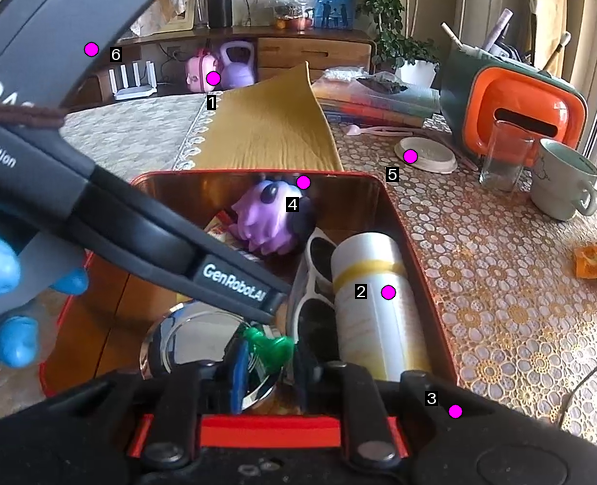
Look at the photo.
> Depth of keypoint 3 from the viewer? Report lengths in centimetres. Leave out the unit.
7.1
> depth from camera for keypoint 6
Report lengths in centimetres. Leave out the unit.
7.0
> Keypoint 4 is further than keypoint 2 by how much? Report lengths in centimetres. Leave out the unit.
8.3
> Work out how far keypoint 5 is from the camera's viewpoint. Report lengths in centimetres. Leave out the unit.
42.2
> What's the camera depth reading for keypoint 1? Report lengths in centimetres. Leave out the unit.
158.1
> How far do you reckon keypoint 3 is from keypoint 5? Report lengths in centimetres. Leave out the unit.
39.2
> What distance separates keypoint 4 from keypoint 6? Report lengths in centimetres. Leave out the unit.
19.7
